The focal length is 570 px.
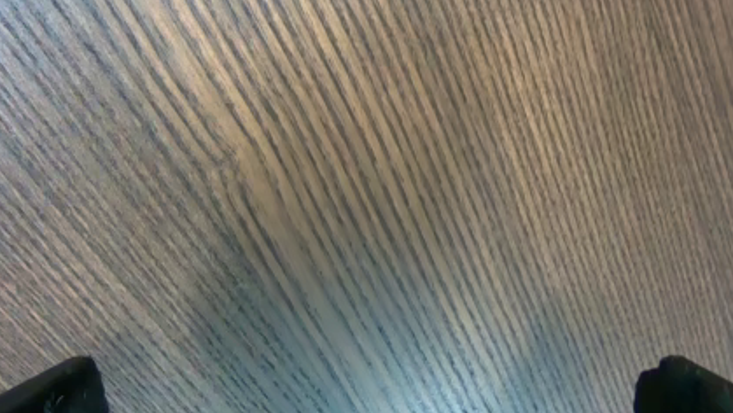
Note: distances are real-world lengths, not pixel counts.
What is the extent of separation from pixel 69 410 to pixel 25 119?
0.174ft

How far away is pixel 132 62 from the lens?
4.13 inches

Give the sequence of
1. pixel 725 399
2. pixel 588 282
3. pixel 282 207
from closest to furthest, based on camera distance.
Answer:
pixel 725 399 < pixel 282 207 < pixel 588 282

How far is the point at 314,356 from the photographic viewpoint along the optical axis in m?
0.134

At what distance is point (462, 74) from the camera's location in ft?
0.387

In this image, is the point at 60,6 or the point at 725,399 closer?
the point at 725,399

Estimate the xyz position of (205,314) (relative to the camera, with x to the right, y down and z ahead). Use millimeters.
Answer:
(-35, 23, 125)

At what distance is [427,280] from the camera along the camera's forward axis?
5.23 inches

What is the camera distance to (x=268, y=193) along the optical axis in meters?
0.119

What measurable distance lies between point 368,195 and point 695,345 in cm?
10.7

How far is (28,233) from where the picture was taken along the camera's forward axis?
0.112 m

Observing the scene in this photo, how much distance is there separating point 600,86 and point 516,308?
0.186 ft

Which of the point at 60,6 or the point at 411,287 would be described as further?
the point at 411,287

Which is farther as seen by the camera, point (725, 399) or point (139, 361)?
point (139, 361)

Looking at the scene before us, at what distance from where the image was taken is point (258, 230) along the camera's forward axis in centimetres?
12.1

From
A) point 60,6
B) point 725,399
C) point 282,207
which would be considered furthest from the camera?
point 282,207

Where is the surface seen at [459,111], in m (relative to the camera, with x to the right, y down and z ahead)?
(0.020, -0.020, 0.120)

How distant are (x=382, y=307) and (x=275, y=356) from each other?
0.027 m

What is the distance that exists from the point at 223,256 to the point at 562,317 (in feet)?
0.280

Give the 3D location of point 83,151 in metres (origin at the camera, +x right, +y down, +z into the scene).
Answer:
(-0.054, -0.011, 0.109)

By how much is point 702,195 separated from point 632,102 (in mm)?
34

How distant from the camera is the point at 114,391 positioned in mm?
127

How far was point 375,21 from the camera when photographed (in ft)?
0.364
